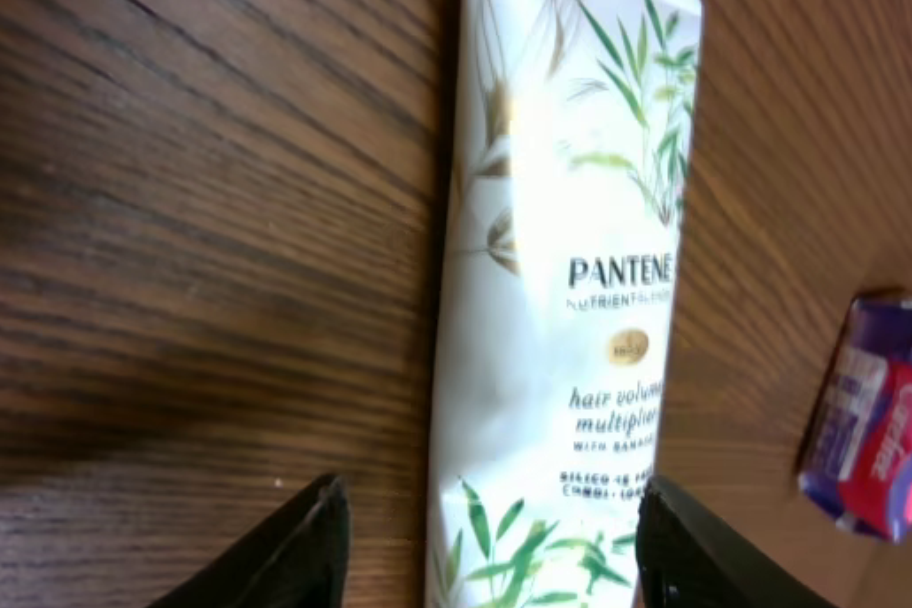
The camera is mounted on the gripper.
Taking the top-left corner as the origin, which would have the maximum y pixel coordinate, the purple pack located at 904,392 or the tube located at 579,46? the purple pack
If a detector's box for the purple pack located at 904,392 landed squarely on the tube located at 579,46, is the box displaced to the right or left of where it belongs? left
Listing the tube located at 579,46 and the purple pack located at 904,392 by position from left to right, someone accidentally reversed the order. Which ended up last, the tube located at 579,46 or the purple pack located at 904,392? the tube
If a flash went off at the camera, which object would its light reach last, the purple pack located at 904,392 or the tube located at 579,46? the purple pack
